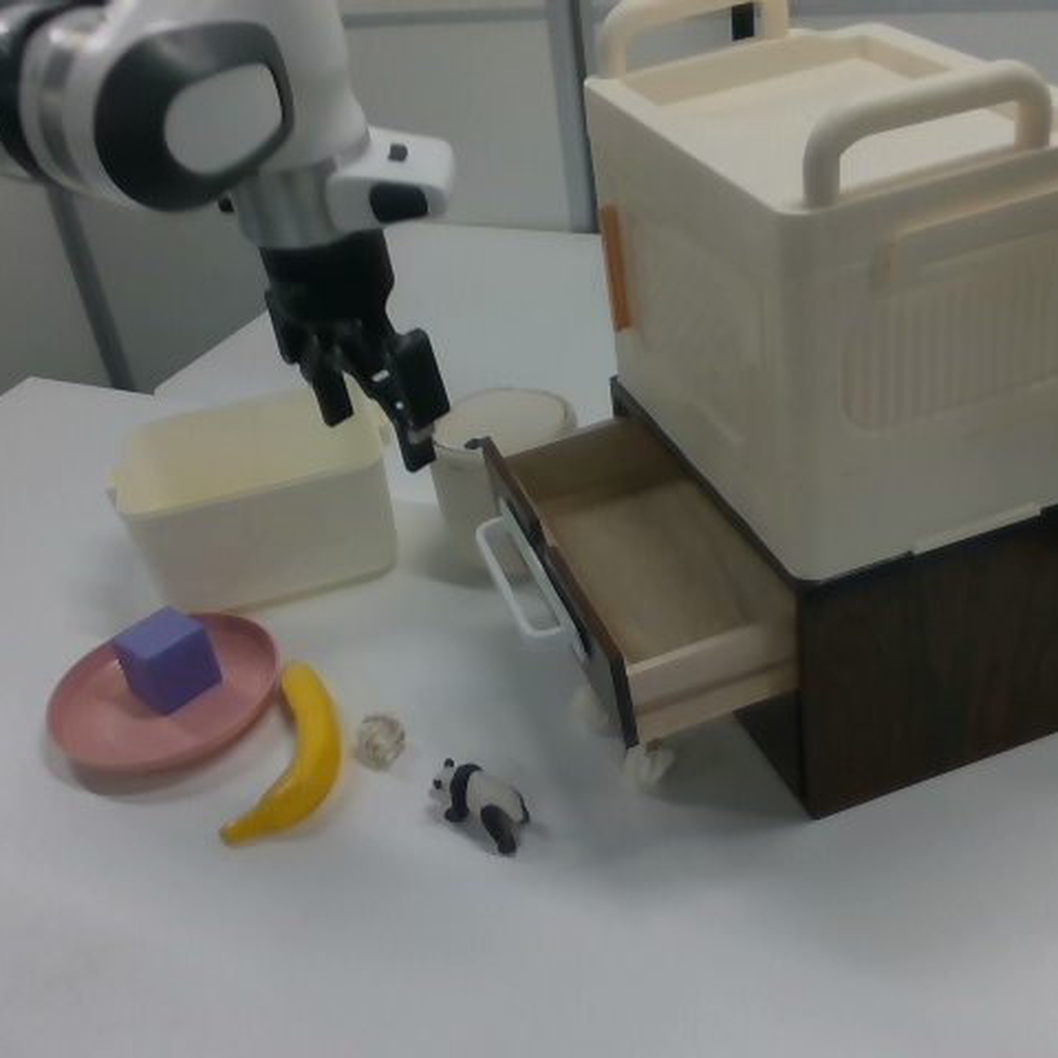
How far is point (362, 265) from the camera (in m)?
0.797
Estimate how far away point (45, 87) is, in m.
0.661
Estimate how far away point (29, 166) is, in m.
0.705
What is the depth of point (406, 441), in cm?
85.9
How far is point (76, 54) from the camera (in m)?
0.653
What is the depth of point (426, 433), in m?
0.859
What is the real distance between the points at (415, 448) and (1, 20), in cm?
33.4
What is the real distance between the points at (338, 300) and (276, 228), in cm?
5.8
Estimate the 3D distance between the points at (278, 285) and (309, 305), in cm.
2.3
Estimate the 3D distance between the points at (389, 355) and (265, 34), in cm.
19.6
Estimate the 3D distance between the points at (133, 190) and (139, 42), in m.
0.070
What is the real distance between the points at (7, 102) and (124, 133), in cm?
8.5
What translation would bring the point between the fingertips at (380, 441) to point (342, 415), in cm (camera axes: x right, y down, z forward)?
-2.9, -2.0, 2.5
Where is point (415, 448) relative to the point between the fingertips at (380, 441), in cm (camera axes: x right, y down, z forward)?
2.9, 0.7, -4.9
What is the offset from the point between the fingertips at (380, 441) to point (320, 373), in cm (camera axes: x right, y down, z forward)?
-4.0, -4.6, 0.0
